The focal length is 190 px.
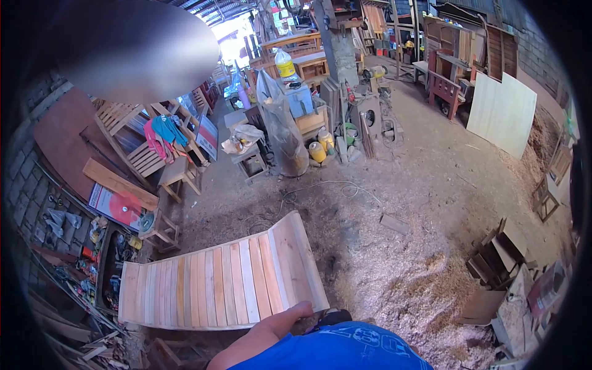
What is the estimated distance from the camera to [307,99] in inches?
66.30

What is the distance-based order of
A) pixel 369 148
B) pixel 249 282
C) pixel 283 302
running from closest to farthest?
pixel 283 302
pixel 249 282
pixel 369 148

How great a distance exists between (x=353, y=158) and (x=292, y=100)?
0.893m

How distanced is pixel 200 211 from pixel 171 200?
695 millimetres

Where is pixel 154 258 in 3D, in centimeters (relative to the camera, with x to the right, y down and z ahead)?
(-188.5, 94.3, 187.4)

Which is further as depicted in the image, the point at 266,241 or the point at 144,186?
the point at 144,186

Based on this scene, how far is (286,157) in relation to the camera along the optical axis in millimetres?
1829

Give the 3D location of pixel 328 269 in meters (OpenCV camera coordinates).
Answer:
(0.261, 0.642, 1.381)

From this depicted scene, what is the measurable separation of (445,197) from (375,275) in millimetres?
1140

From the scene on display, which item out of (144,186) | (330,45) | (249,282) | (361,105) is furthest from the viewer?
(144,186)

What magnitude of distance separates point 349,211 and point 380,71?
1.609 m

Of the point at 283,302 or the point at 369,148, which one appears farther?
the point at 369,148

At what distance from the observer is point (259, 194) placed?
2.108 meters

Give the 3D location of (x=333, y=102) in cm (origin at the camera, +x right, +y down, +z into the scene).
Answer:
(42.5, -95.3, 195.2)

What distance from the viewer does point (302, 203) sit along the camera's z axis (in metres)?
1.833

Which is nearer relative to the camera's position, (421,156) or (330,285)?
(330,285)

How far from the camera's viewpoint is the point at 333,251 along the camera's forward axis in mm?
1474

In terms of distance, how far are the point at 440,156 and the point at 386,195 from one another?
964mm

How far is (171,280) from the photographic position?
113.8 cm

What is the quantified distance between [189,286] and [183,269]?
16.3 centimetres

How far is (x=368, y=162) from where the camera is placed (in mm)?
1980

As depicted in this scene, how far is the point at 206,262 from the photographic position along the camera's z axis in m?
1.197

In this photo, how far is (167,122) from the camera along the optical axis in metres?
1.881
